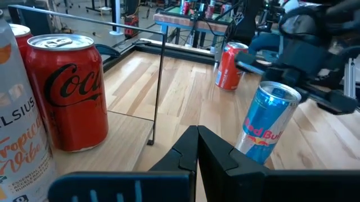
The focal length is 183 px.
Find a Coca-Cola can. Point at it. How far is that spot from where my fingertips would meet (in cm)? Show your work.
Where the fingertips would meet: at (198, 134), depth ~ 11.0 cm
Coca-Cola can: at (70, 90), depth ~ 16.8 cm
Ahead = object depth - fingertip depth = 16.8 - 11.0 = 5.8 cm
Right of the fingertips ~ -11.3 cm
Down from the fingertips ~ -3.0 cm
Total distance = sqrt(ahead**2 + right**2 + down**2) = sqrt(5.8**2 + (-11.3)**2 + (-3.0)**2) = 13.1 cm
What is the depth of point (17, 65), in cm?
11.1
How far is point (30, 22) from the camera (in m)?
2.728
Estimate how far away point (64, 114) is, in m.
0.179
